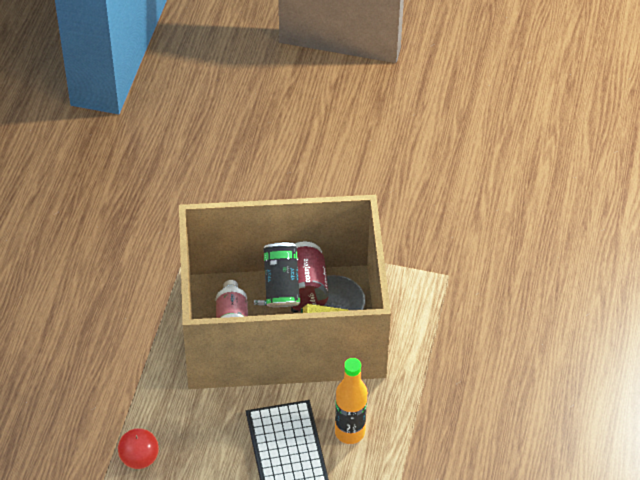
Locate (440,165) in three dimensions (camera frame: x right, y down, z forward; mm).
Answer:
(336, -208, 4912)

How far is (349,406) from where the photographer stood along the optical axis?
11.007ft

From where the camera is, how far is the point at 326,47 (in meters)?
5.17

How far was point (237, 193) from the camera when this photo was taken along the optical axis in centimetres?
484.1

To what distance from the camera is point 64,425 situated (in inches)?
171.91

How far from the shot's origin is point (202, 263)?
145.13 inches

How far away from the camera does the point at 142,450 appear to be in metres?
3.37

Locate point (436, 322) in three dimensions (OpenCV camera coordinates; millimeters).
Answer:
(241, 171, 3646)

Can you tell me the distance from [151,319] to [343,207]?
1.14 metres

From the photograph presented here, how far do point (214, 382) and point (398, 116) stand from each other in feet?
5.54

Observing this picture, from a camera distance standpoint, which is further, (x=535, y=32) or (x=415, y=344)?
(x=535, y=32)

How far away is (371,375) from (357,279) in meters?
0.25

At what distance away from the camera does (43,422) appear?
14.342 ft

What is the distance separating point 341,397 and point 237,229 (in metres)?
0.46

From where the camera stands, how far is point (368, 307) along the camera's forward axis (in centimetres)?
366.4

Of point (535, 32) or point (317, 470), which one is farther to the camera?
point (535, 32)

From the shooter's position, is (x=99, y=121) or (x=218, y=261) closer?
(x=218, y=261)
